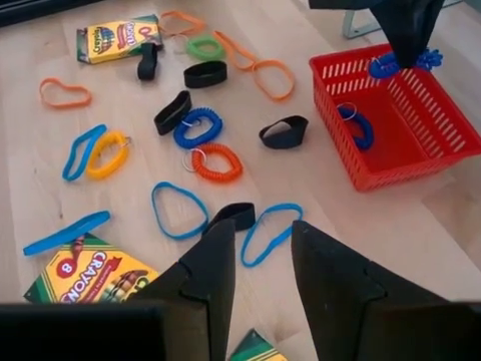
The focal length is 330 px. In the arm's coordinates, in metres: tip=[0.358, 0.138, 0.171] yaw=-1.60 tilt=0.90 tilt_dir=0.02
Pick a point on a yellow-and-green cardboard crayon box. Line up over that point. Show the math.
Yellow-and-green cardboard crayon box: at (97, 271)
Where the gripper would land: (263, 317)
Gap right in the picture: about -0.143 m
Gap up in the picture: about 0.036 m
Picture right, in the arm's axes = (cos(yaw), sin(yaw)) = (cos(-1.60), sin(-1.60)) = (-0.029, -1.000)
Picture up, in the arm's axes = (-sin(yaw), cos(yaw)) = (1.000, -0.029)
Move = gap right * picture right + gap up * picture up = -0.143 * (-0.029, -1.000) + 0.036 * (1.000, -0.029) = (0.040, 0.142) m
Target = tip + move = (0.358, 0.138) + (0.040, 0.142) = (0.398, 0.280) m
Length of the move = sqrt(0.040^2 + 0.142^2) = 0.148 m
Lined up before moving (within 0.02 m)? 0.148 >= 0.02, so no
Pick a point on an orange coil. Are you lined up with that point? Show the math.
Orange coil: at (217, 159)
Where the gripper would land: (263, 317)
Gap right in the picture: about -0.044 m
Gap up in the picture: about 0.157 m
Picture right, in the arm's axes = (cos(yaw), sin(yaw)) = (cos(-1.60), sin(-1.60)) = (-0.029, -1.000)
Picture up, in the arm's axes = (-sin(yaw), cos(yaw)) = (1.000, -0.029)
Move = gap right * picture right + gap up * picture up = -0.044 * (-0.029, -1.000) + 0.157 * (1.000, -0.029) = (0.158, 0.039) m
Target = tip + move = (0.358, 0.138) + (0.158, 0.039) = (0.516, 0.177) m
Length of the move = sqrt(0.158^2 + 0.039^2) = 0.163 m
Lined up (within 0.02 m)? 0.163 >= 0.02, so no
